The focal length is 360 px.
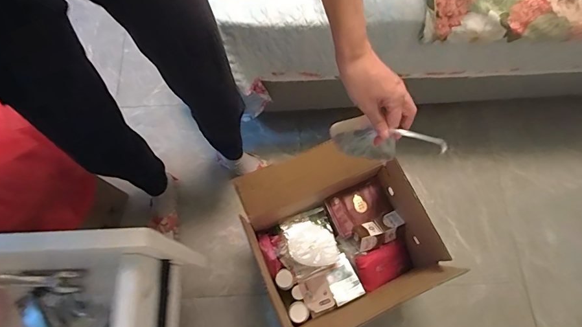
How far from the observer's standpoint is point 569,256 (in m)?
1.01

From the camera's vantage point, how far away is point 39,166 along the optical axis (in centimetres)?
77.2

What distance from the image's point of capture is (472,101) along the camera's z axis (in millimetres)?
1142

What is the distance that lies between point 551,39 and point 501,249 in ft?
1.91

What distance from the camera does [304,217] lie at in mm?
935

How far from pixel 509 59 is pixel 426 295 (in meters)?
0.66

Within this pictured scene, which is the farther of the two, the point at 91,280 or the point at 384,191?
the point at 384,191

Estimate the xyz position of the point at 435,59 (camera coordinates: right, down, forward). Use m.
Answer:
(0.321, -0.230, 0.802)

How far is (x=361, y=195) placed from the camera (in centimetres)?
93.9

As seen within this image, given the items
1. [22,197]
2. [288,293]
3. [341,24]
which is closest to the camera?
[341,24]

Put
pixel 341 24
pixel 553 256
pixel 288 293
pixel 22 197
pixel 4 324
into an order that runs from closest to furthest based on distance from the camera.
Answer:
pixel 341 24 < pixel 4 324 < pixel 22 197 < pixel 288 293 < pixel 553 256

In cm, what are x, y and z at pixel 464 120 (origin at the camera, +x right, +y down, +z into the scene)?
(54.8, -13.7, 114.2)

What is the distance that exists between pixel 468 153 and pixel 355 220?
480 mm

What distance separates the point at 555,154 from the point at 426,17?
2.268 ft

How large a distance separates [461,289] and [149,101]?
111.6cm

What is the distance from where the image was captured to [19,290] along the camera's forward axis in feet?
1.38

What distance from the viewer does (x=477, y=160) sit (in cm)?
111.8

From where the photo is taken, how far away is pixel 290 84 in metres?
0.93

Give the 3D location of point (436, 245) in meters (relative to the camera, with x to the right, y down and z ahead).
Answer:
(0.294, 0.165, 0.729)

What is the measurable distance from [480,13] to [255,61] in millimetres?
472

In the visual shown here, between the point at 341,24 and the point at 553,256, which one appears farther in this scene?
the point at 553,256

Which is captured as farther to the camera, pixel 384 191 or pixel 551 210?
pixel 551 210

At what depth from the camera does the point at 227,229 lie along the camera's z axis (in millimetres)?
1067
